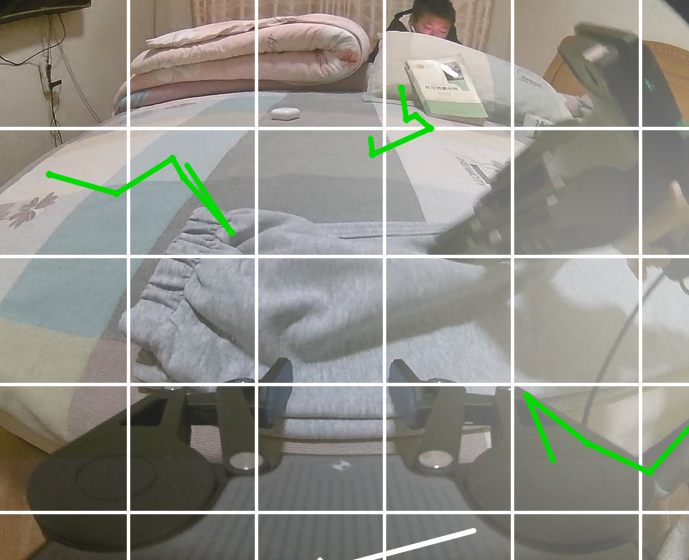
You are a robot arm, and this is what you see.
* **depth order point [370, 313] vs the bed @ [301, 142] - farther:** bed @ [301, 142]
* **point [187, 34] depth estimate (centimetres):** 72.3
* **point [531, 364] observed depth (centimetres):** 17.0
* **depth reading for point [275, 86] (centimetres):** 84.6
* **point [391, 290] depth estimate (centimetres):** 17.3
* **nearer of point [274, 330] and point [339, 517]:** point [339, 517]
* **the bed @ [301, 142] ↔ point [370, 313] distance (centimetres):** 35.9
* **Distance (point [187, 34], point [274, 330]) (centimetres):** 114.6
